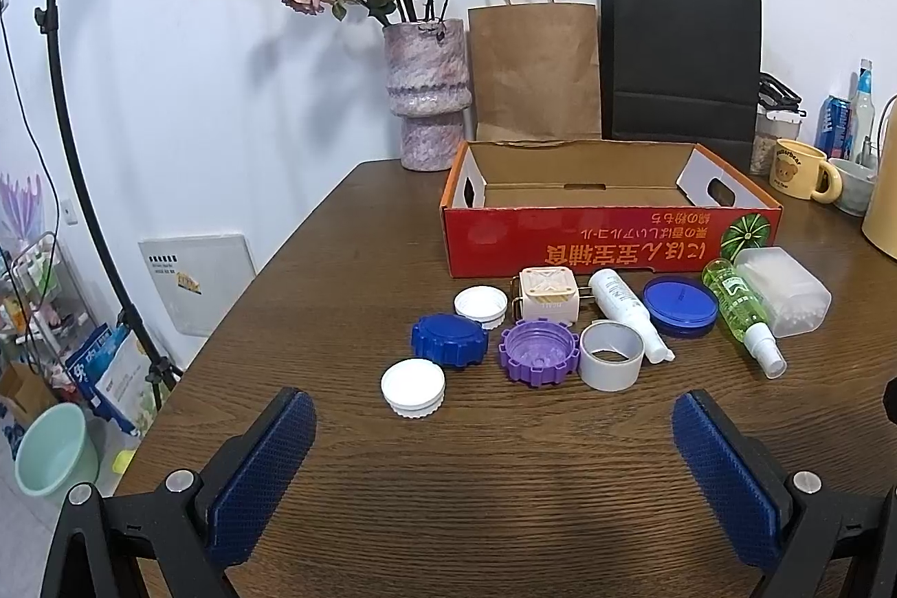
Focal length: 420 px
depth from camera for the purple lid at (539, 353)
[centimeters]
27.9cm.
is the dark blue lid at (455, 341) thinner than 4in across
Yep.
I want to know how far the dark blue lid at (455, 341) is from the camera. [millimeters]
273mm.
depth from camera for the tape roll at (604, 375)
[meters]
0.257m.
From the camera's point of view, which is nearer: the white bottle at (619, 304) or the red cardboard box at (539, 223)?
The white bottle.
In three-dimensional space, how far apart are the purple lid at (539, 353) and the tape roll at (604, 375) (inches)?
1.8in.
